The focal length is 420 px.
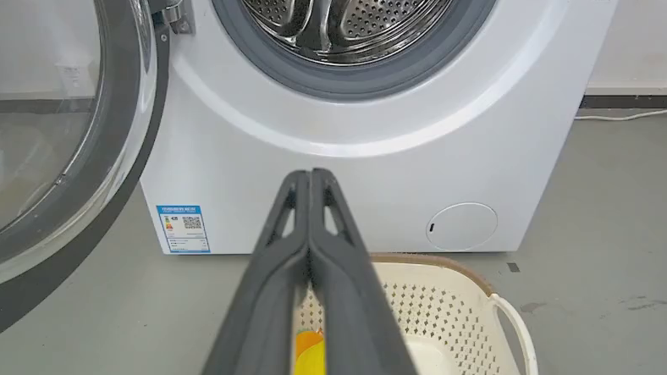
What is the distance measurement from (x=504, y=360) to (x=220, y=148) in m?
0.433

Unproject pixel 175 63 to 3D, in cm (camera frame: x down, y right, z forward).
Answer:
(-15.1, -19.5, 48.9)

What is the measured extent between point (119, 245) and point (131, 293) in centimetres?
12.4

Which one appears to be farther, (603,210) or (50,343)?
(603,210)

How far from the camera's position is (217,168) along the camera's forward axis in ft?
1.916

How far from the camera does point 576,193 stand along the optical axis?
895mm

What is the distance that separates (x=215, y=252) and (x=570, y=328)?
57.3 centimetres

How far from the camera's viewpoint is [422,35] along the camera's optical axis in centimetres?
51.9

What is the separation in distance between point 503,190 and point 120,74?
1.755ft

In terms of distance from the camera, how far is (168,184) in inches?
23.70

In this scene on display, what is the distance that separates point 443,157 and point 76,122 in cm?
44.7

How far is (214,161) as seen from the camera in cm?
57.6

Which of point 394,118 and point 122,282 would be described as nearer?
point 394,118

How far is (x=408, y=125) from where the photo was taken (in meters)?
0.568

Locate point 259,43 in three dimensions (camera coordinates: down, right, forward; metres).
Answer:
(-0.176, -0.092, 0.492)

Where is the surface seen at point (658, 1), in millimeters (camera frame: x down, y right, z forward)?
(-459, 803, 982)

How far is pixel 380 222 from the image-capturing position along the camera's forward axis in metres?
0.665

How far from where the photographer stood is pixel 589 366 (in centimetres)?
60.4

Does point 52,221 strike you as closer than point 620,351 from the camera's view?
Yes

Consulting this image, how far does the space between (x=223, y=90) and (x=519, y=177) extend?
44.0 centimetres

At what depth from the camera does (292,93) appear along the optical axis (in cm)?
53.5

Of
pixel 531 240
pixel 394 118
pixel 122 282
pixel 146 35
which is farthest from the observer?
pixel 531 240

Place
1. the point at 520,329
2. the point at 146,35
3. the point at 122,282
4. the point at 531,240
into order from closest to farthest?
the point at 146,35 < the point at 520,329 < the point at 122,282 < the point at 531,240
